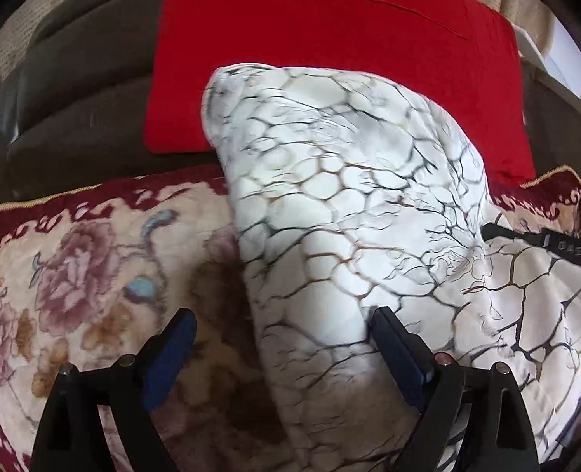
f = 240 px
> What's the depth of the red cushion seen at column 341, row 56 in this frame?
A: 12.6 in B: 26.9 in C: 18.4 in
A
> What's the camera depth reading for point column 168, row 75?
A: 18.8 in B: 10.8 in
B
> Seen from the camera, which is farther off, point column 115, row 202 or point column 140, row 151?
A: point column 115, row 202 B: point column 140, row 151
B
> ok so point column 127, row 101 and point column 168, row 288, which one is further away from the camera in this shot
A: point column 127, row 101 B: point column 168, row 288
A
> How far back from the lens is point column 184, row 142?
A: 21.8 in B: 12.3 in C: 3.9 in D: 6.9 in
B
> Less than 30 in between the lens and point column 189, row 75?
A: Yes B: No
A
